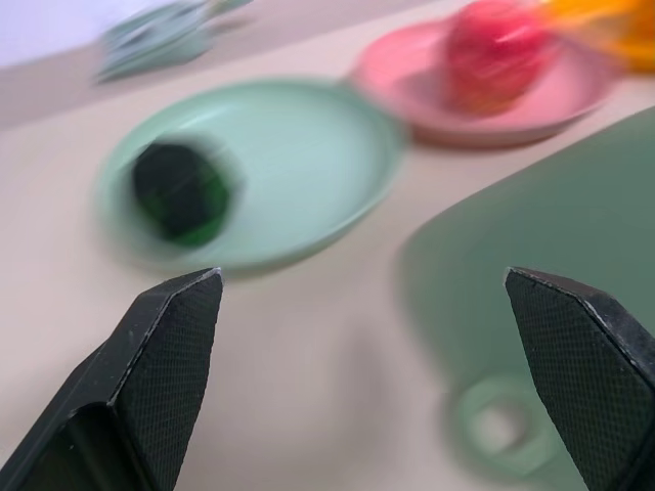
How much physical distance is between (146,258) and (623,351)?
22.1 centimetres

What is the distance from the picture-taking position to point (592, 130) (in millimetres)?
276

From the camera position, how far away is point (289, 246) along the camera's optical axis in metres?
0.220

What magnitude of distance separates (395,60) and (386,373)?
0.965 feet

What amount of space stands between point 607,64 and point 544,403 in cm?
31.2

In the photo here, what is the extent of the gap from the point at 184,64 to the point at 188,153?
0.284 m

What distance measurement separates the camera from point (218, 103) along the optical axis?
322 mm

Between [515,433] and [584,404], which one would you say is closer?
[584,404]

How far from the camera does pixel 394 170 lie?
238mm

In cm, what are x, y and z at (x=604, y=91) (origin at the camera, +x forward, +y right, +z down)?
(27.9, 19.4, -10.9)

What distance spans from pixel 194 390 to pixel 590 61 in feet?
1.206

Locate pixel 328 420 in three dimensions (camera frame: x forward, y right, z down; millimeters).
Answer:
(155, 0, 67)

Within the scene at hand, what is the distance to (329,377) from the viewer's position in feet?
0.555

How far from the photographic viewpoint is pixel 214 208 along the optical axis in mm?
216

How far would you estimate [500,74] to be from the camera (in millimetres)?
265

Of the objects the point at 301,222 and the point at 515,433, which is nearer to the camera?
the point at 515,433

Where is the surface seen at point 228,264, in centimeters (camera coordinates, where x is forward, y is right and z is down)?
(21.0, -5.1, 0.9)

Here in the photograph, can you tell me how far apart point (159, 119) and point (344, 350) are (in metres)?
0.233

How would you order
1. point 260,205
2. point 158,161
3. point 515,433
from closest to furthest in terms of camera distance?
point 515,433 < point 158,161 < point 260,205

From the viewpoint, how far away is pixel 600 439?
0.221ft

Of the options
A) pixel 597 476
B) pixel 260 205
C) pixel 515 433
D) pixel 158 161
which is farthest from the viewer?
pixel 260 205

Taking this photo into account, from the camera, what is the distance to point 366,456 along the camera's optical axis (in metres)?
0.145
